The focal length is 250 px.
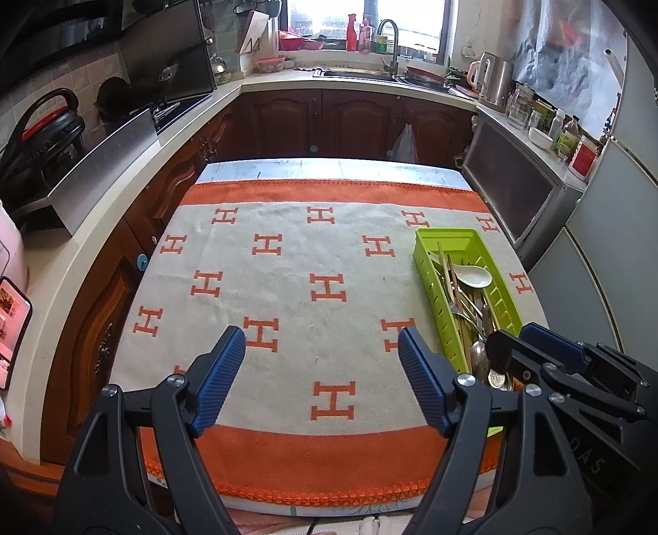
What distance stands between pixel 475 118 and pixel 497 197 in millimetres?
413

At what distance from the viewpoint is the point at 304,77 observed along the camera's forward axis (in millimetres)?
889

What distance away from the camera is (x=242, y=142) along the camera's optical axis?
39.42 inches

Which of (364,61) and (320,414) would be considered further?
(364,61)

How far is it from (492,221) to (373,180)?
27.7 cm

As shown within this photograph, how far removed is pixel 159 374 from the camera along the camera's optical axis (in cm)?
24.4

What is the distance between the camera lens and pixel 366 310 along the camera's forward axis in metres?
0.318

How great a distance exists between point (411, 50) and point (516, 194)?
3.788 feet

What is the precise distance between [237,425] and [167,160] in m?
0.545

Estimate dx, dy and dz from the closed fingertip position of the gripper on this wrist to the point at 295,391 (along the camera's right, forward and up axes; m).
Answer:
(-0.029, 0.118, -0.111)

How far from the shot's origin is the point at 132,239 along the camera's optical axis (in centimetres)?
40.3

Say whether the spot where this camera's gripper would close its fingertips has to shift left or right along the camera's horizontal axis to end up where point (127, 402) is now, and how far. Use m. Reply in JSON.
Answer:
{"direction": "left", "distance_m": 0.067}

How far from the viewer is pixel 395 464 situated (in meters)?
0.191

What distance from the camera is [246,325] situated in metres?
0.299

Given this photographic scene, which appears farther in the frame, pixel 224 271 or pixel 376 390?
pixel 224 271

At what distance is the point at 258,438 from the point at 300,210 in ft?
1.181

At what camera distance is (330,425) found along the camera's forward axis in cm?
22.4

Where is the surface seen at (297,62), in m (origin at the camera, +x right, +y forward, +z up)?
(-0.146, 1.160, 1.156)

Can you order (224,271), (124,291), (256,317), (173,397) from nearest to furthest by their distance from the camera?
(173,397), (256,317), (224,271), (124,291)

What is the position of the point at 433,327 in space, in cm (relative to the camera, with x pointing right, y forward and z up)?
(14.5, 30.1, -9.1)

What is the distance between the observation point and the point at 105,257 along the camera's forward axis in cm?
32.5

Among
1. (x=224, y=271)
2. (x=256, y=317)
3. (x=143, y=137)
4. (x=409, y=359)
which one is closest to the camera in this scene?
(x=409, y=359)

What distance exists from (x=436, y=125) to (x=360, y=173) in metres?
0.759

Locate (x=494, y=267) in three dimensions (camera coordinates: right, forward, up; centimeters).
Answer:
(25.5, 31.3, -1.4)

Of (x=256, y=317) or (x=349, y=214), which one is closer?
(x=256, y=317)

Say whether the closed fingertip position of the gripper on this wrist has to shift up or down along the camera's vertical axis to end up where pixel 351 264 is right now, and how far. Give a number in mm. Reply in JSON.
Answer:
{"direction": "up", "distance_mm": 26}

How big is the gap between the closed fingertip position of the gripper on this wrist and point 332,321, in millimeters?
182
